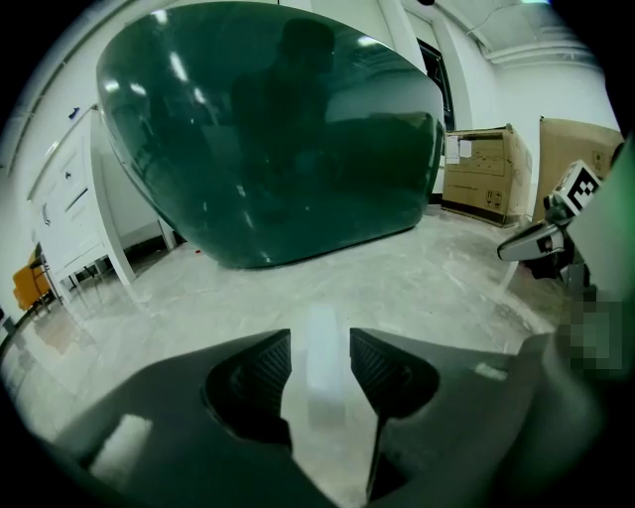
From where this photo was taken, how far away is the spot at pixel (235, 225) in meters?
Answer:
approx. 0.255 meters
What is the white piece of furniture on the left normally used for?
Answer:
It is normally used for storing things in its drawers.
Could you estimate how far the point at (319, 382) is from the camera in meters?
Answer:
approx. 0.133 meters
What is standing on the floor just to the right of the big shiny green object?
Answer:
A brown cardboard box is standing next to it.
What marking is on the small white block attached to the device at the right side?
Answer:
It has a black and white square marker pattern, like a fiducial tag.
